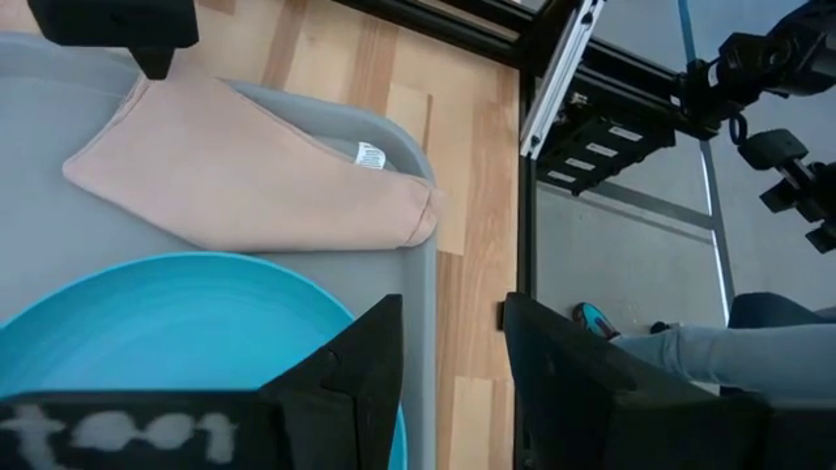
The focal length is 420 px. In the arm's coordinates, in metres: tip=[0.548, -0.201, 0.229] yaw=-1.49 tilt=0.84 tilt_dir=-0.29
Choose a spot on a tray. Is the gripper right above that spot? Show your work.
Tray: pixel (68, 234)
Spot straight below the gripper: (320, 384)
Offset right in the image ≈ -0.170 m
Offset up in the image ≈ 0.087 m
Image right, in the arm's axes = (cos(yaw), sin(yaw)) = (cos(-1.49), sin(-1.49)) = (0.081, -0.997)
Image up, in the arm's axes = (-sin(yaw), cos(yaw)) = (0.997, 0.081)
Move = offset right * image right + offset up * image up = -0.170 * (0.081, -0.997) + 0.087 * (0.997, 0.081) = (0.073, 0.177) m
New position = tip + move = (0.548, -0.201) + (0.073, 0.177) = (0.621, -0.024) m
Length of the move = sqrt(0.073^2 + 0.177^2) = 0.191 m
Lined up (within 0.02 m)? 0.191 >= 0.02, so no
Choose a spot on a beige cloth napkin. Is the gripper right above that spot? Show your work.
Beige cloth napkin: pixel (196, 161)
Spot straight below the gripper: (320, 384)
Offset right in the image ≈ -0.106 m
Offset up in the image ≈ 0.153 m
Image right, in the arm's axes = (cos(yaw), sin(yaw)) = (cos(-1.49), sin(-1.49)) = (0.081, -0.997)
Image up, in the arm's axes = (-sin(yaw), cos(yaw)) = (0.997, 0.081)
Move = offset right * image right + offset up * image up = -0.106 * (0.081, -0.997) + 0.153 * (0.997, 0.081) = (0.144, 0.118) m
New position = tip + move = (0.548, -0.201) + (0.144, 0.118) = (0.692, -0.083) m
Length of the move = sqrt(0.144^2 + 0.118^2) = 0.186 m
Lined up (within 0.02 m)? 0.186 >= 0.02, so no
